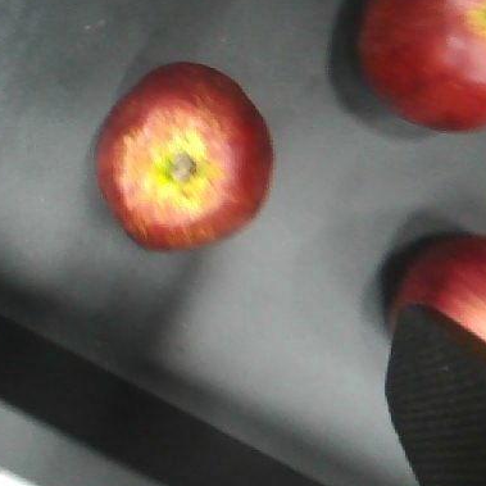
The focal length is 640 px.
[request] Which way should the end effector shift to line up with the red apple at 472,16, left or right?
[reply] right
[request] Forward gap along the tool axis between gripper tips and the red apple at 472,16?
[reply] 13.2cm
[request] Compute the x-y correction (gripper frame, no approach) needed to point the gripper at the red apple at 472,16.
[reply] right: 10.9cm, up: 4.7cm
